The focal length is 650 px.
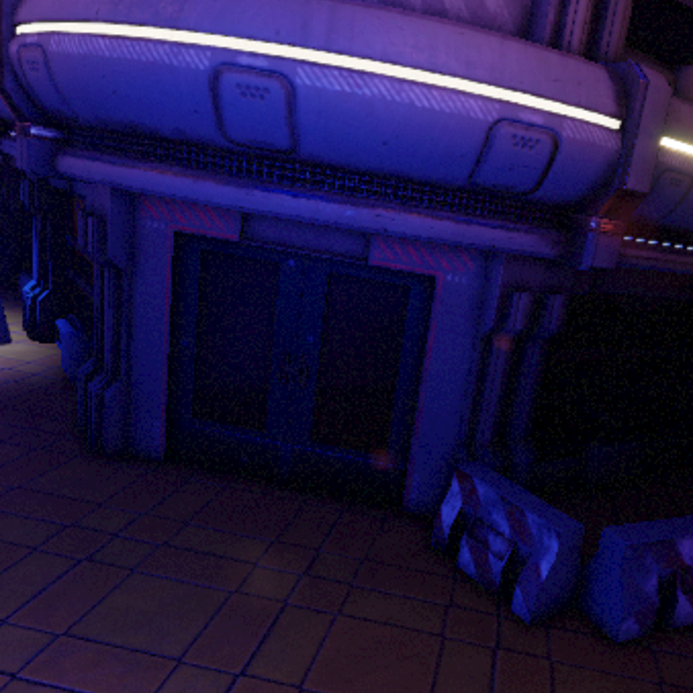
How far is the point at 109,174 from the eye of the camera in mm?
6378

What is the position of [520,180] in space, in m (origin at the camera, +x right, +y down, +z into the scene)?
(1.49, -1.38, 5.45)

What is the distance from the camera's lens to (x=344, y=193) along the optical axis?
18.6 feet

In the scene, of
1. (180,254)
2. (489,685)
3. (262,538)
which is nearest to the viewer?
(489,685)

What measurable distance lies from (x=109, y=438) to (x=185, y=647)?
3.54 metres

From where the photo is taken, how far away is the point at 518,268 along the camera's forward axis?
635 cm

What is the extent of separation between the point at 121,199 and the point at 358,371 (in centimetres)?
298

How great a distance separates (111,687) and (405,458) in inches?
143

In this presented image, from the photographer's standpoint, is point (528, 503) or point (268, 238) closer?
point (528, 503)

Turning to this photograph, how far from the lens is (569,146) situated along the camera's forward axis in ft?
17.4

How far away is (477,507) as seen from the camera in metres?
6.09

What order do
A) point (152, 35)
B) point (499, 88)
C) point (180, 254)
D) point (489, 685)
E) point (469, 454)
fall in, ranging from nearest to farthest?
point (489, 685)
point (499, 88)
point (152, 35)
point (469, 454)
point (180, 254)

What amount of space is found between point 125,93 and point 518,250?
11.3ft

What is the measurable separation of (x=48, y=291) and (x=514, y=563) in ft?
31.0

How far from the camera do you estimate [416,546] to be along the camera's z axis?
646cm

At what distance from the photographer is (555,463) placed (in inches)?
311

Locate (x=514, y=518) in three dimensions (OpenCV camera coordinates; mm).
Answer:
(1537, 1564, 5667)

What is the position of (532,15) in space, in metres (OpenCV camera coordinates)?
(1.71, -2.96, 5.90)

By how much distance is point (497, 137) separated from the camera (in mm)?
5156

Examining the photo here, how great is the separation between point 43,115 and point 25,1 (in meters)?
0.99

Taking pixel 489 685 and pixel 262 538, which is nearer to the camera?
pixel 489 685

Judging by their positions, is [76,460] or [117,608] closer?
[117,608]

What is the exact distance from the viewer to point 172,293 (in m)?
7.50
